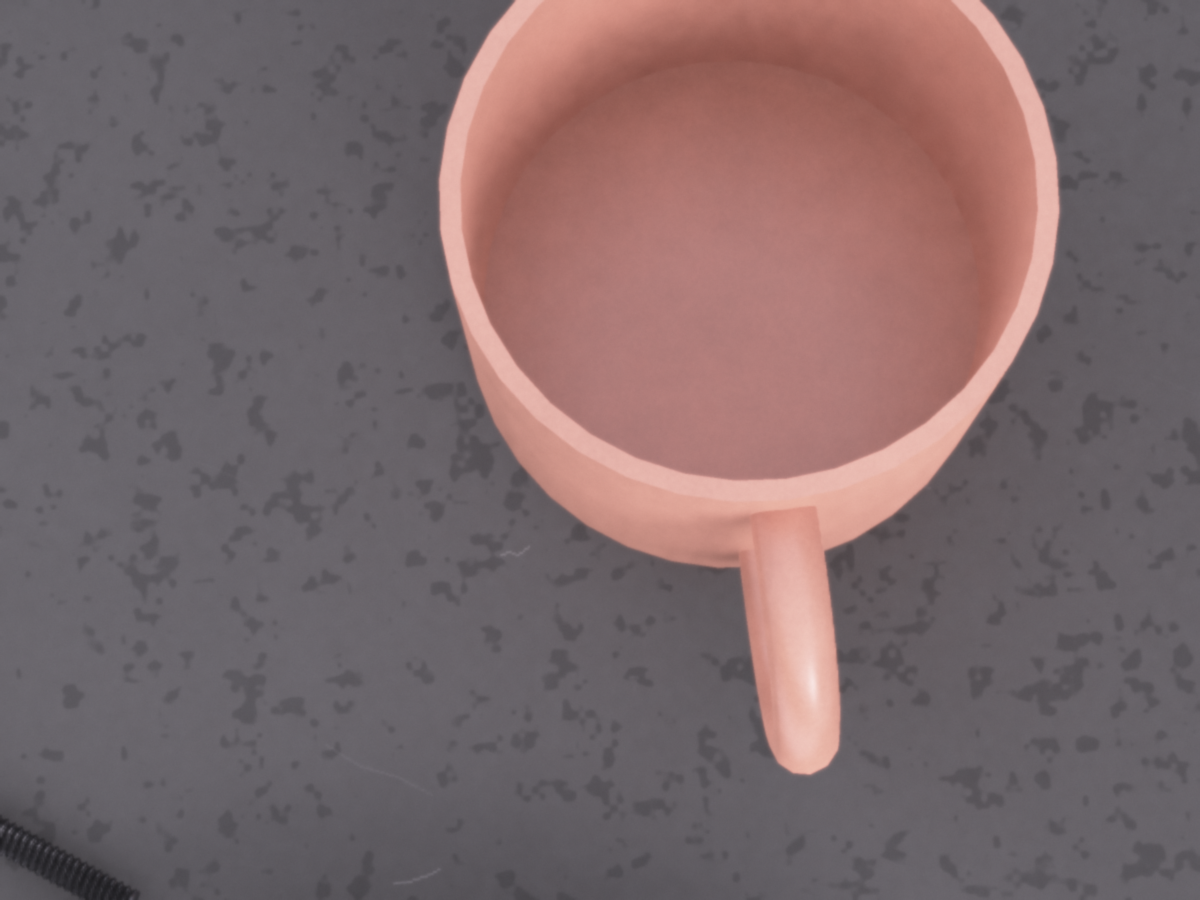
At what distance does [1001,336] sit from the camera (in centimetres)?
43.1

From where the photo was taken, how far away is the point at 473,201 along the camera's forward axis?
0.462 meters

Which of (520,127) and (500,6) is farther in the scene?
(500,6)

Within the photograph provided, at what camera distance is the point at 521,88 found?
0.466 m

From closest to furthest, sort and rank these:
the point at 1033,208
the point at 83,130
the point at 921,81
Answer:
the point at 1033,208 < the point at 921,81 < the point at 83,130

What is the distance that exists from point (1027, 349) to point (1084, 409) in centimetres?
1.4

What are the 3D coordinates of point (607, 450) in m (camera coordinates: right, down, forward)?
(0.001, 0.000, 0.429)

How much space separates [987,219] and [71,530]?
0.159 meters

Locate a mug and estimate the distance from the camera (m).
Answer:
(747, 278), 0.507 m

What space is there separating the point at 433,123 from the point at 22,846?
0.452 feet

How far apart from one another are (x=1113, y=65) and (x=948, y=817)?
13.0 cm

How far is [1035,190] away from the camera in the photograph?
0.436 m

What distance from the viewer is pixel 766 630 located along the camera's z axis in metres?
0.437

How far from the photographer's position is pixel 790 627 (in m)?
0.434

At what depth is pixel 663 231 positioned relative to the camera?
0.508 m

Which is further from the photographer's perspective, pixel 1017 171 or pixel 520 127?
pixel 520 127

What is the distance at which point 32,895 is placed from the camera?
496 millimetres

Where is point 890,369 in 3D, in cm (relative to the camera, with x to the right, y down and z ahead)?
(4.8, -1.3, 50.4)
